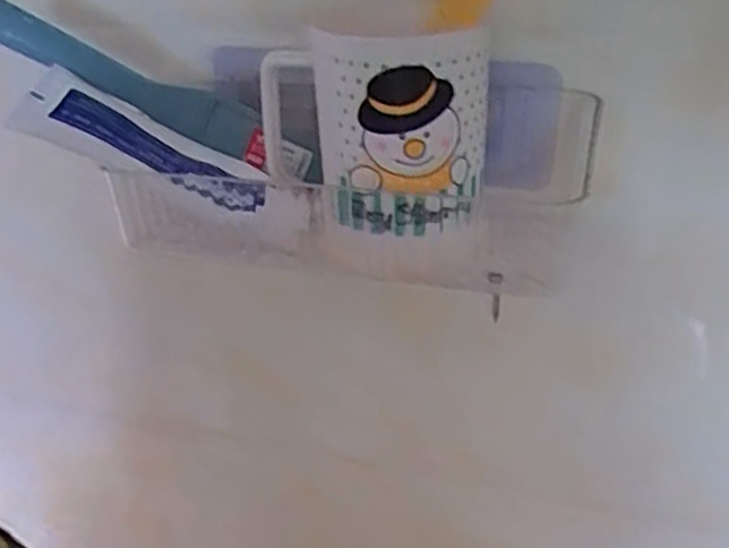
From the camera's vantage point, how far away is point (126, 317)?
1.875 ft

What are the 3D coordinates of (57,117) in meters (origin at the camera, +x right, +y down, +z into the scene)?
(-0.157, -0.080, 0.397)

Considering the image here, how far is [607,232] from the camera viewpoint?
0.43 m

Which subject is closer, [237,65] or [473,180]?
[473,180]

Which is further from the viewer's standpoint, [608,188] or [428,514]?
[428,514]

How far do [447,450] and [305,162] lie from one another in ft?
0.75

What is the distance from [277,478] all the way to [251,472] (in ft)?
0.07

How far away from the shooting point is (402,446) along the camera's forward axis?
0.55m

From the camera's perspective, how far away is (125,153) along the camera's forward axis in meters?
0.39

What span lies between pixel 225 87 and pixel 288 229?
0.421ft

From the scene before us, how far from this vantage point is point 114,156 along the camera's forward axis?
391 mm

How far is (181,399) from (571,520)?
29.7cm

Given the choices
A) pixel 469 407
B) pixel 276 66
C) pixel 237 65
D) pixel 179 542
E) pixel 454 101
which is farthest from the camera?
pixel 179 542

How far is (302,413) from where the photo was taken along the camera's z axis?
56.2cm

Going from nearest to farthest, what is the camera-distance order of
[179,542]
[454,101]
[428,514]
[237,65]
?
1. [454,101]
2. [237,65]
3. [428,514]
4. [179,542]

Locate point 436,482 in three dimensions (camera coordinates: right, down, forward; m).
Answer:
(0.051, 0.147, 0.548)

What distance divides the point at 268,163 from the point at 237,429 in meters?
0.26

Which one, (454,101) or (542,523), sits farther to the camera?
(542,523)

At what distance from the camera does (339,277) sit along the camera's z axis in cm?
49.2

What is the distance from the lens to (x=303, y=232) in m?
0.38

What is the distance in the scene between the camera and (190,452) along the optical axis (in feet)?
1.99

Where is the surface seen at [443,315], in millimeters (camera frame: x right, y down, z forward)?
(48, 25, 475)

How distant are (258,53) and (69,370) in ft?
1.02
